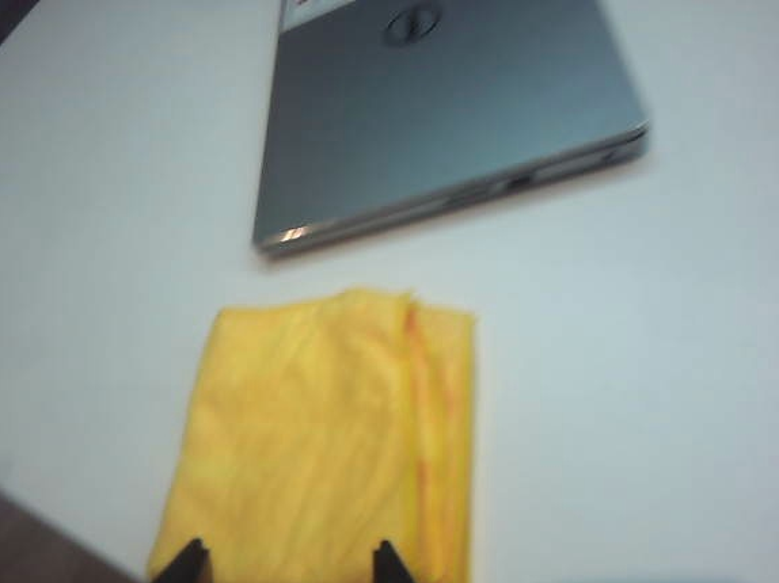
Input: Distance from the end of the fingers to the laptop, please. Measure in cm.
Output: 33.2 centimetres
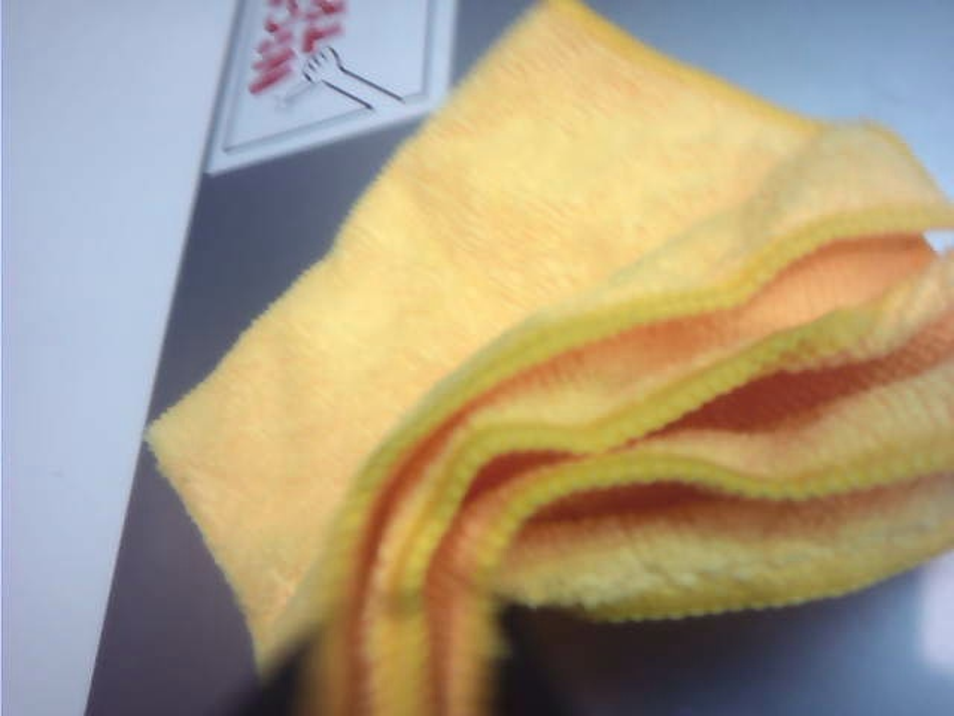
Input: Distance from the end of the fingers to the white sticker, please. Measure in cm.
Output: 19.2 centimetres
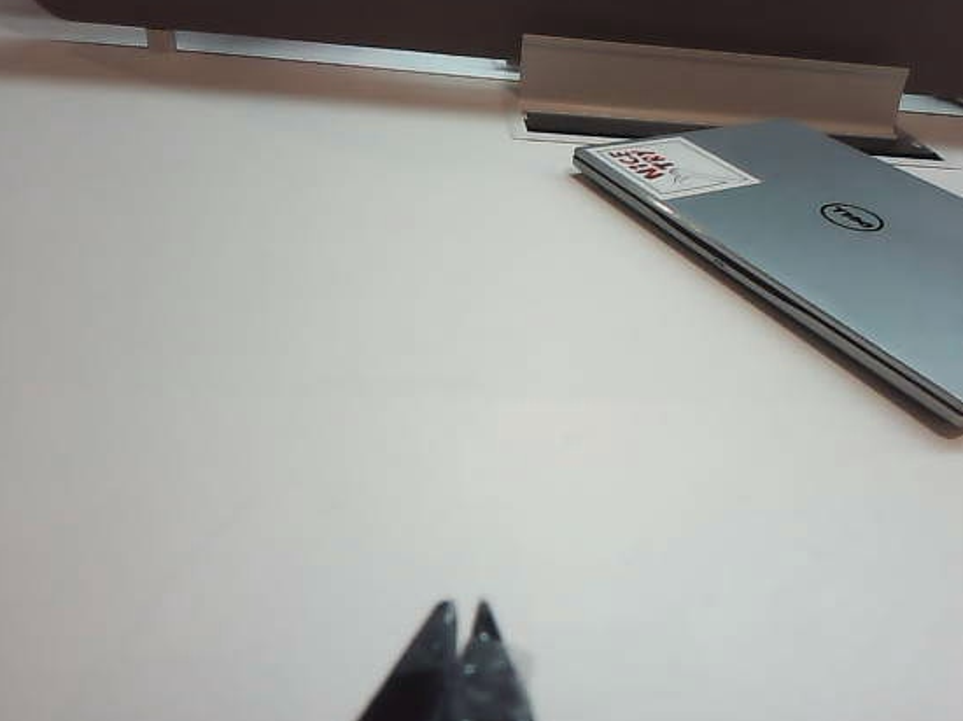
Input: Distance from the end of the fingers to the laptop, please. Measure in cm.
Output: 42.1 centimetres
